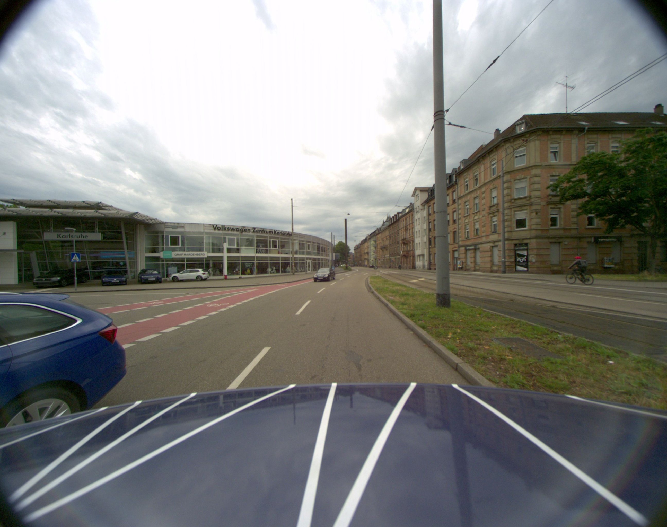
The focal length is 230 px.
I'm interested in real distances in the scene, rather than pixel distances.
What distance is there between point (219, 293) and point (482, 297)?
15.3m

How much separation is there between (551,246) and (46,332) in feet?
114

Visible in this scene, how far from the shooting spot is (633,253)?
25.1m

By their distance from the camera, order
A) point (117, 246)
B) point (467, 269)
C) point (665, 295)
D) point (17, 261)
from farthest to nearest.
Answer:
point (117, 246) > point (467, 269) > point (17, 261) > point (665, 295)

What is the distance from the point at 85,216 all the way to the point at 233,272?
15.6 m

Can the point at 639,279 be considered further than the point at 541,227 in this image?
No

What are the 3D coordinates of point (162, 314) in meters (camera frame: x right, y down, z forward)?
(-6.86, 1.91, 9.31)

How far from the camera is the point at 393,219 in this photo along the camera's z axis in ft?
253

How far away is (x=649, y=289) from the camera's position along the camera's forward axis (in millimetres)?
12669

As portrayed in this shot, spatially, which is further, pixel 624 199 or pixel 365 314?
pixel 624 199

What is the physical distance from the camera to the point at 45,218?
2350 centimetres

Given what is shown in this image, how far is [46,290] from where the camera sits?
67.6 ft

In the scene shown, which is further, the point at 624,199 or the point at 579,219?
the point at 579,219

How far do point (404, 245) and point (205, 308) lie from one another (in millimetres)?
62218

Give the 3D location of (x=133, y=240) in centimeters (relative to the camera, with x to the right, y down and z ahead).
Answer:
(-2420, -312, 2821)

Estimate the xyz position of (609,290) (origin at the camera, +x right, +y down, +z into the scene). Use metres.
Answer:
(15.08, 1.31, 12.86)

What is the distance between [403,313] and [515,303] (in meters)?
5.22

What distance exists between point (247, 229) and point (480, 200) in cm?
3241

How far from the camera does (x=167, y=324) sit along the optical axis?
751 centimetres

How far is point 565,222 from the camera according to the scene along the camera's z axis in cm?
2503

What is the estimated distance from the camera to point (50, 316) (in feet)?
7.21

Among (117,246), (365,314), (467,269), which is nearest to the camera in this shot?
(365,314)

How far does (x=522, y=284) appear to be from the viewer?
1630cm
